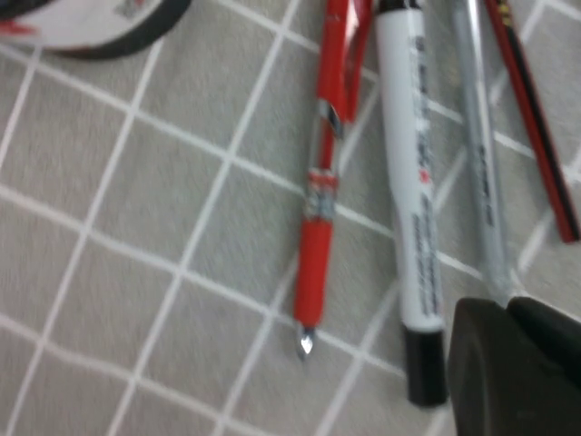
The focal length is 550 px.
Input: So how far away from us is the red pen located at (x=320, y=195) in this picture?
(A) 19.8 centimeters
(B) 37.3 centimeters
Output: (A) 19.8 centimeters
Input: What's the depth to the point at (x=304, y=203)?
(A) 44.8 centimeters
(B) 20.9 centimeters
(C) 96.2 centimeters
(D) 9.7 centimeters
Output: (B) 20.9 centimeters
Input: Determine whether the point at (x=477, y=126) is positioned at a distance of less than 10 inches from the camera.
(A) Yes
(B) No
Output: (A) Yes
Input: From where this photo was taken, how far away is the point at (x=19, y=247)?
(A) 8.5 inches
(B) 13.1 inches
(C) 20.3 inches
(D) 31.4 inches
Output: (A) 8.5 inches
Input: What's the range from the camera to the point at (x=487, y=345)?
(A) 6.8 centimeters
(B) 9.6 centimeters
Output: (B) 9.6 centimeters
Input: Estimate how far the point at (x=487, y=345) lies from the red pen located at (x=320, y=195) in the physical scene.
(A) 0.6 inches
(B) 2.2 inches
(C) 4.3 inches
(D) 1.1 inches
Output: (C) 4.3 inches
